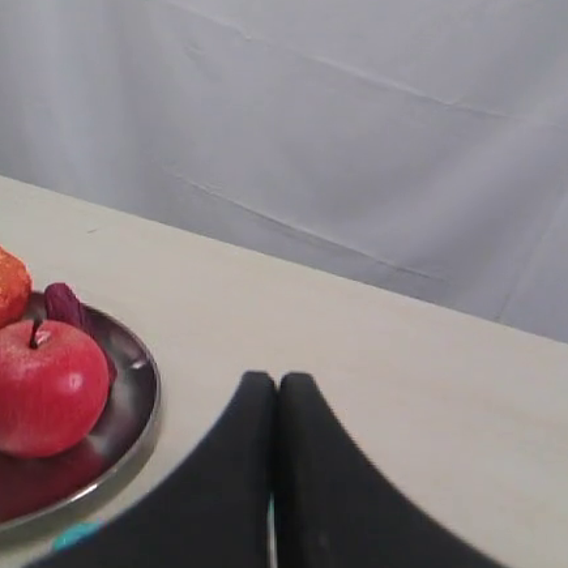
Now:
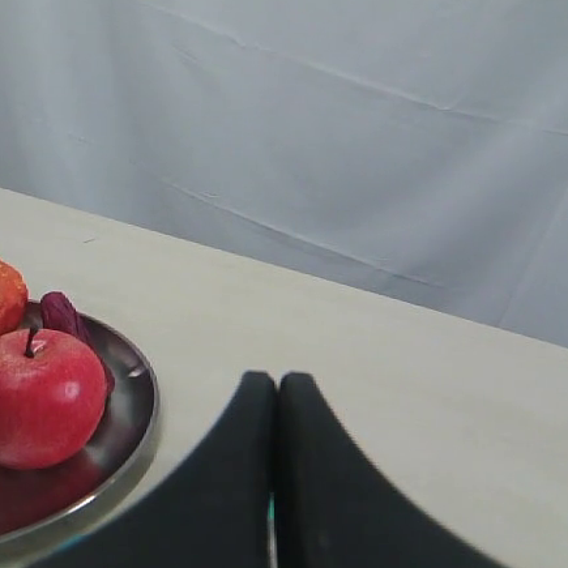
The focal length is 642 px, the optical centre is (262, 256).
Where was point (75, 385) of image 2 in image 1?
[78, 377]
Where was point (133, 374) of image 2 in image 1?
[136, 365]
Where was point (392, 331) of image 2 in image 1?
[393, 325]
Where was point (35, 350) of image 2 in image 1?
[39, 342]
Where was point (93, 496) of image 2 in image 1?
[95, 485]
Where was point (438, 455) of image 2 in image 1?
[436, 449]
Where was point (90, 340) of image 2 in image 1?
[93, 331]
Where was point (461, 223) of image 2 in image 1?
[463, 219]
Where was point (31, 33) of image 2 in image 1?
[36, 22]
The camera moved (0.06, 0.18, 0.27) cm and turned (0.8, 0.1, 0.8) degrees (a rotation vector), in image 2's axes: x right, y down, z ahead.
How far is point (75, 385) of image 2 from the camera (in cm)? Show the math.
Same point in image 1: (78, 377)
Lens distortion: small
Corrected for the turn = (78, 377) rotated by (-0.8, -0.1, -0.8) degrees = (78, 389)
Disparity in y = 389 − 385 = 4 px, too small to triangulate
Depth ≈ 37.6 cm
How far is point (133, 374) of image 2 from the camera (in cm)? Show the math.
Same point in image 1: (136, 365)
Lens distortion: small
Corrected for the turn = (136, 365) rotated by (-0.8, -0.1, -0.8) degrees = (136, 376)
Disparity in x = 136 − 133 = 3 px, too small to triangulate
Depth ≈ 47.4 cm
